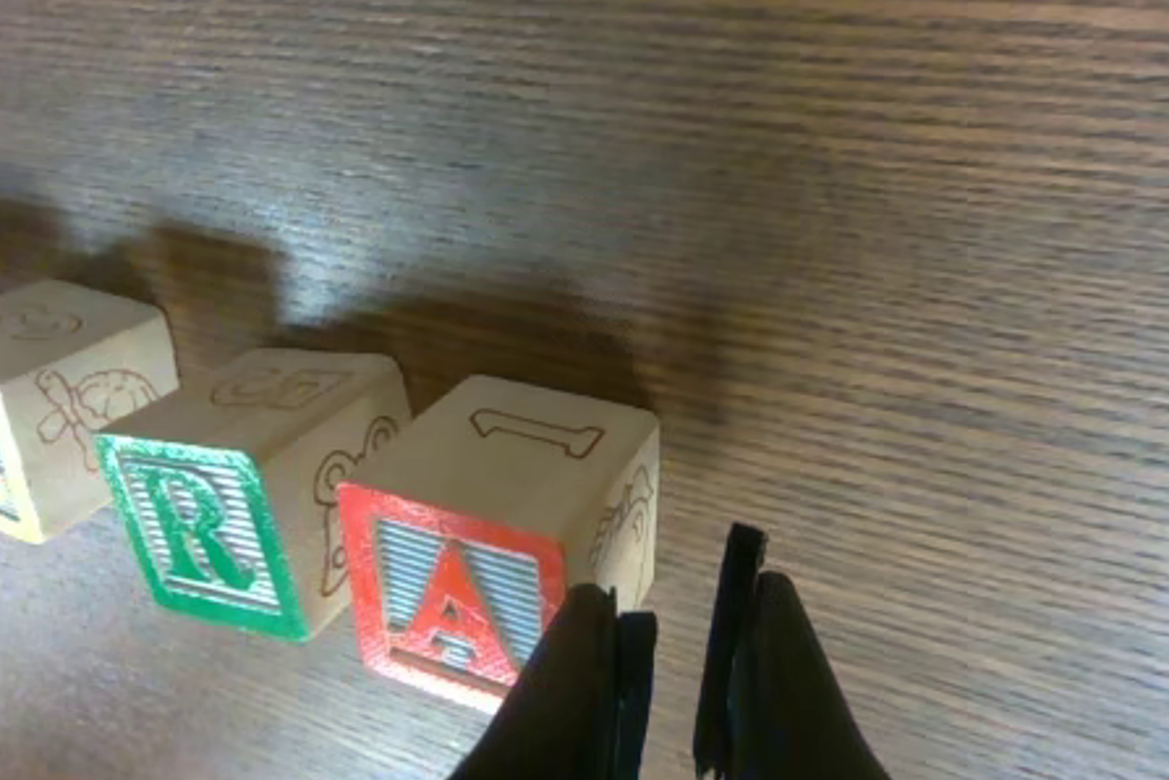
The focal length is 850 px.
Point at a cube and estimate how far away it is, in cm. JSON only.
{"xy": [503, 503], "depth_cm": 9.8}
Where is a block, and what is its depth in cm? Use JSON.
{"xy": [228, 461], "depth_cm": 10.7}
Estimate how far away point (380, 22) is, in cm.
11.0
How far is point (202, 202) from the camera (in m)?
0.133
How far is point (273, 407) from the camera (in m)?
0.117
